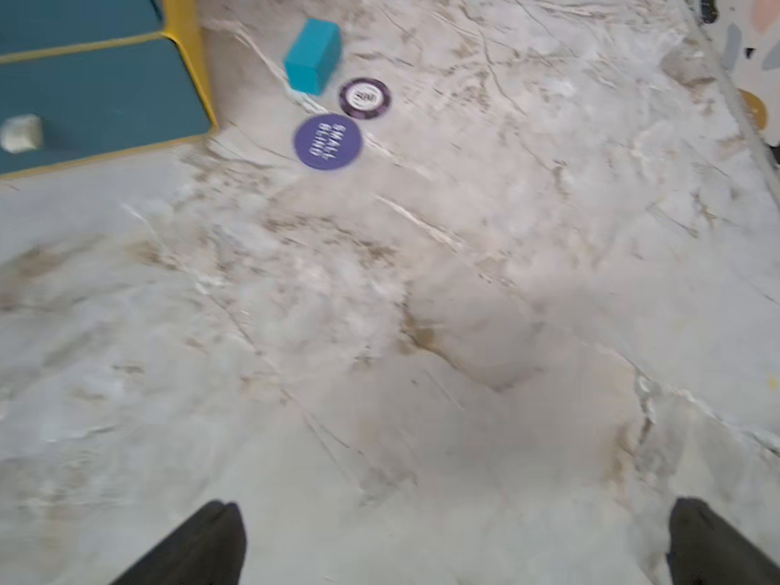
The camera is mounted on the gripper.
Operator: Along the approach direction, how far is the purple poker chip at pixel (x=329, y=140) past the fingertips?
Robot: Approximately 0.261 metres.
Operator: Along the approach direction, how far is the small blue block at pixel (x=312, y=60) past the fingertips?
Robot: Approximately 0.291 metres.
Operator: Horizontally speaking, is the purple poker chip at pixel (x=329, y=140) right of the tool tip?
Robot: No.
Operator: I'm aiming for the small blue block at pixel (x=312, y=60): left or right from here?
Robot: Left.
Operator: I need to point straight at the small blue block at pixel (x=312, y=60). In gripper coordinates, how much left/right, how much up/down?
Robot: 0.107 metres to the left; 0.068 metres up.
